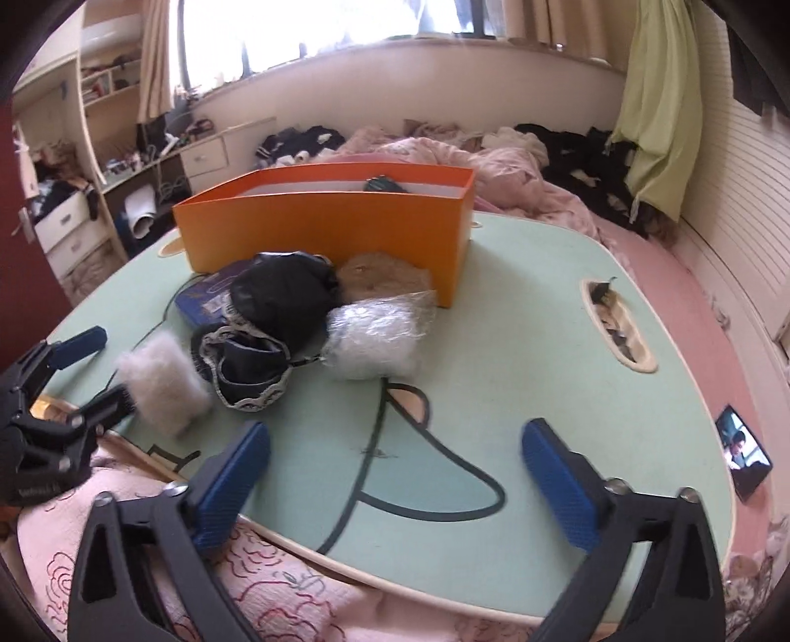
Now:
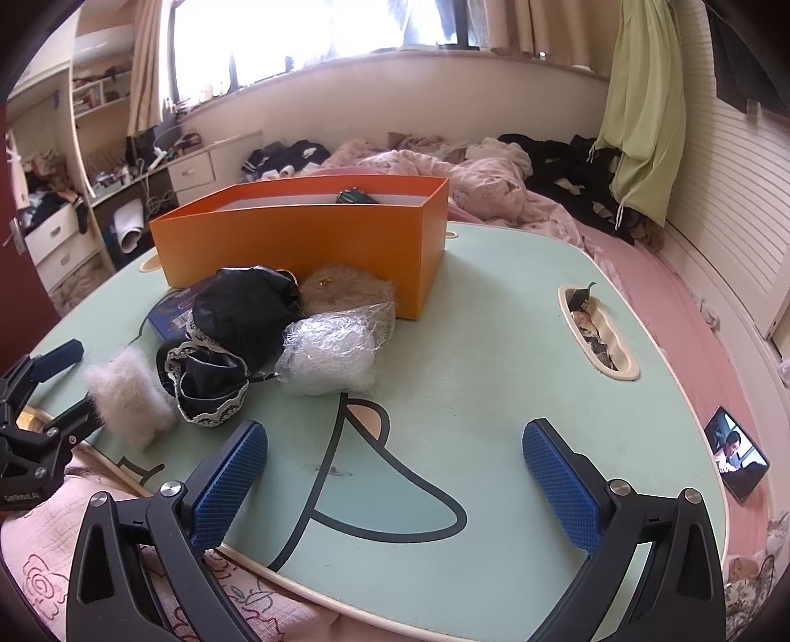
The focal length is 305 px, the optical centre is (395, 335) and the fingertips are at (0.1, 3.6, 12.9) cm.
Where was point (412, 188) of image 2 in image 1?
[441, 178]
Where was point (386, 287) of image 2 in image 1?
[424, 275]
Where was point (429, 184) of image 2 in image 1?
[459, 174]
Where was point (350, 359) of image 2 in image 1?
[396, 345]
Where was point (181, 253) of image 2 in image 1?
[205, 238]
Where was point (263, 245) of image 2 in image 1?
[292, 231]
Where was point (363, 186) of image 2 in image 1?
[390, 174]
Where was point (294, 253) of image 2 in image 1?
[324, 239]
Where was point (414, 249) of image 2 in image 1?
[450, 239]
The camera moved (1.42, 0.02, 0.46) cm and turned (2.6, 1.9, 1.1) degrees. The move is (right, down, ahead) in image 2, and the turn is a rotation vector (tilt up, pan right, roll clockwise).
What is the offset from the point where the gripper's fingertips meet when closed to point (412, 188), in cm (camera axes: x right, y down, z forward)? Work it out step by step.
In image 1: (441, 178)
Lens distortion: too large to triangulate
Depth ≈ 24.5 cm
Right of the camera ≈ 1.5 cm
Down from the camera ≈ -12.9 cm
Offset = (right, down, depth) − fingertips = (1.5, -12.9, 24.5) − (0.1, 3.6, 12.9) = (1.4, -16.5, 11.6) cm
Between the fingers? no
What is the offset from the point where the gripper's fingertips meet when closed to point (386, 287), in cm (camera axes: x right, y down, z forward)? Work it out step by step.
In image 1: (424, 275)
Lens distortion: small
Corrected for the turn = (424, 275) rotated by (-2.6, -1.9, -1.1) degrees = (413, 289)
Shift in x = 413 − 386 = 27 px
Pixels from centre = 413 − 395 = 18 px
Depth = (focal length × move right − pixels from centre × move ahead) ÷ shift = (305 × 1.42 − 18 × 0.46) ÷ 27 = (433.1 − 8.28) ÷ 27 = 424.82 ÷ 27 = 15.7 cm
Right of the camera = (x − centre x) × depth ÷ focal length = (386 − 395) × 15.7 ÷ 305 = -0.5 cm
Down from the camera = (y − centre y) × depth ÷ focal length = (287 − 335) × 15.7 ÷ 305 = -2.5 cm
Offset = (right, down, depth) − fingertips = (-0.5, -2.5, 15.7) − (0.1, 3.6, 12.9) = (-0.6, -6.1, 2.8) cm
Between the fingers? no
